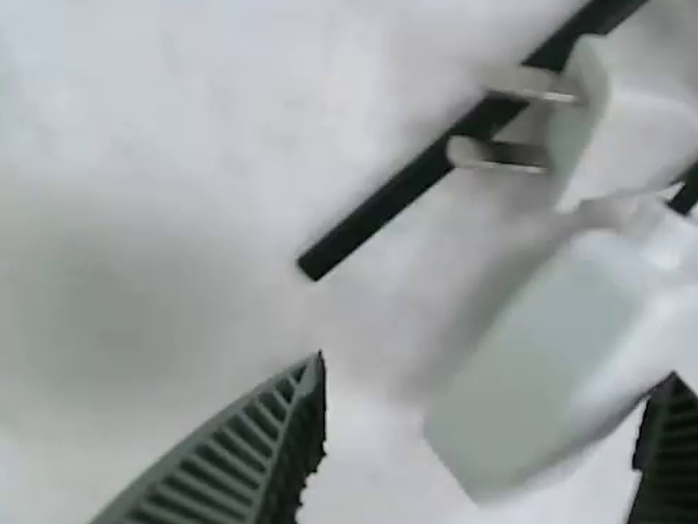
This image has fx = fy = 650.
What's the depth to the spot at x=138, y=206? Tell me briefly.
Its depth is about 101 millimeters.
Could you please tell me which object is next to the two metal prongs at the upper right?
A thin black stick-like object is next to the prongs.
the depth at the loose two-prong plug near x=615, y=131? Tell me briefly.
Close to 96 millimeters.
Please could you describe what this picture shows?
A white two-prong plug, a thin black stick-like object and a smooth white object lie on a pale surface, with dark ribbed gripper fingers at the bottom.
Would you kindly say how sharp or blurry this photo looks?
Rather soft and blurry.
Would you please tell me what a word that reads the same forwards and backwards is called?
It is called a palindrome.
How far is it from the spot at x=580, y=259 over to the loose two-prong plug near x=615, y=131? Tell me briefly.
About 23 millimeters.
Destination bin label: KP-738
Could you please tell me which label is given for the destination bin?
KP-738
Could you estimate how far the spot at x=467, y=151 is from the camera? Tell me briefly.
Somewhere near 98 millimeters.
